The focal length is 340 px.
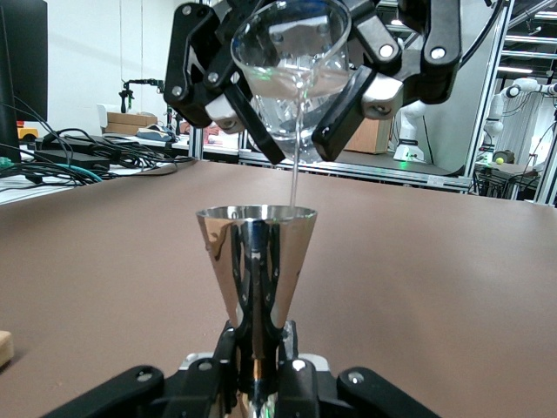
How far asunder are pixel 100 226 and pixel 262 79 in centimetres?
38.8

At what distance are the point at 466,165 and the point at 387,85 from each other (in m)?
1.79

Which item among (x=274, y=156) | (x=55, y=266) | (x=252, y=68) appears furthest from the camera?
(x=55, y=266)

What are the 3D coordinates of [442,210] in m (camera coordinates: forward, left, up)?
(0.823, -0.394, 0.006)

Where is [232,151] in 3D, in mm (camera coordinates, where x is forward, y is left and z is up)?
(1815, 263, 331)

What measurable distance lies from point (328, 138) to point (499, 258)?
1.521 feet

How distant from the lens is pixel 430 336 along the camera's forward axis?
28.7 cm

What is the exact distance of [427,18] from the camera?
0.17 m

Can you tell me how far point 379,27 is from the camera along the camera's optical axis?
17.7 centimetres

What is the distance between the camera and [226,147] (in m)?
1.88

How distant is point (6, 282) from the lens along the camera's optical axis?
11.82 inches

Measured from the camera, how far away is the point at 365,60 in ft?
0.61

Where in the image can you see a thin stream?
(295, 178)

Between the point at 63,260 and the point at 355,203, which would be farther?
the point at 355,203

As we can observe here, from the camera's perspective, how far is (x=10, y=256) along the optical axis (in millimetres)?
350

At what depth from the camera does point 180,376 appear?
116 millimetres

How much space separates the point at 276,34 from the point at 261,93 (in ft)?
0.10

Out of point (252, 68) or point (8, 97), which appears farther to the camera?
point (8, 97)
